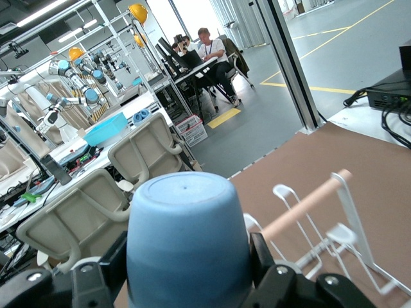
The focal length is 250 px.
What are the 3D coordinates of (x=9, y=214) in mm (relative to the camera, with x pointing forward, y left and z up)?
(1815, 1453, -426)

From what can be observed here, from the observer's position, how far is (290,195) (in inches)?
13.17

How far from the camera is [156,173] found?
1.597 metres

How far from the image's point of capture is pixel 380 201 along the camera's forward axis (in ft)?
1.401

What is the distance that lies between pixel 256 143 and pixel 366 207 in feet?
6.830

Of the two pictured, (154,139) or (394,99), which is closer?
(394,99)

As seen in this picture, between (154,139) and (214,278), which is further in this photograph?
(154,139)

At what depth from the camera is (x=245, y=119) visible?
3126 mm

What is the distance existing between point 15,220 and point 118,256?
6.517ft

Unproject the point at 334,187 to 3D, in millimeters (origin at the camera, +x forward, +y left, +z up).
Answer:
(280, -144, -35)

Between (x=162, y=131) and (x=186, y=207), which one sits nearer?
(x=186, y=207)

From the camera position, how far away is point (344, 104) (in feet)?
2.432

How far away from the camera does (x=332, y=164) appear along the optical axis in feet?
1.825

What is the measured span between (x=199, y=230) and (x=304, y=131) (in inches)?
26.45

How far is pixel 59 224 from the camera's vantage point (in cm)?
107.4

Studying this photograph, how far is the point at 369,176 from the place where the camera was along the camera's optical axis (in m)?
0.481

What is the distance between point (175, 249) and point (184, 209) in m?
0.017
